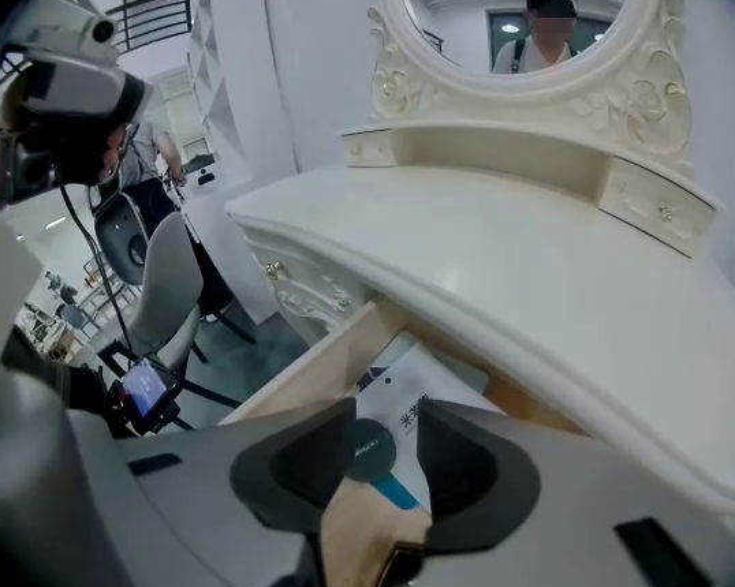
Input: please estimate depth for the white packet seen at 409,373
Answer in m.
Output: 0.202 m
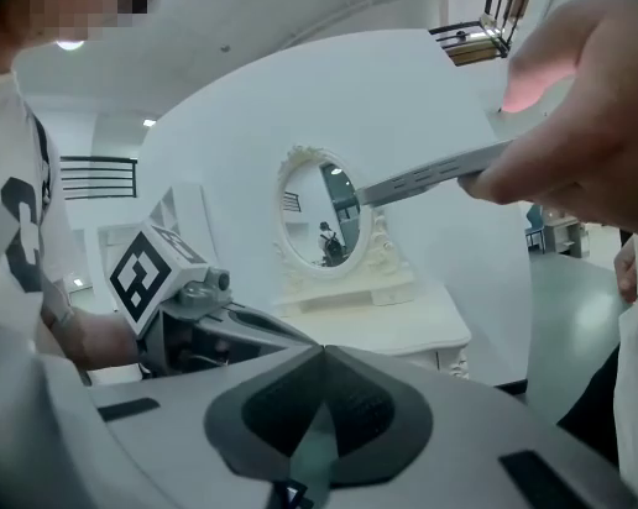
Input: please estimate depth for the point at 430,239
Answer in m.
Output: 0.724 m
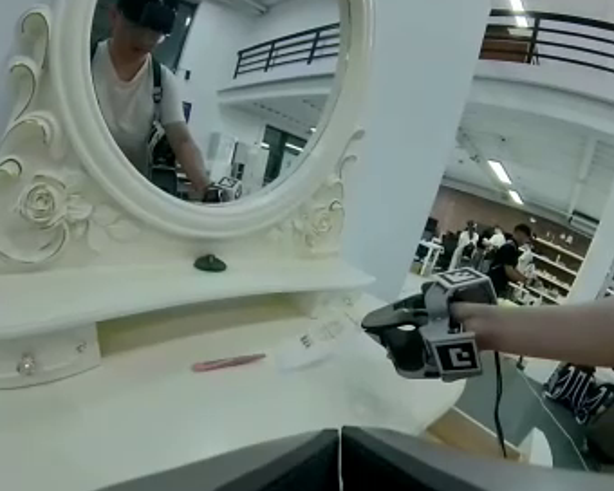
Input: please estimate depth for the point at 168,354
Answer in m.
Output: 0.354 m
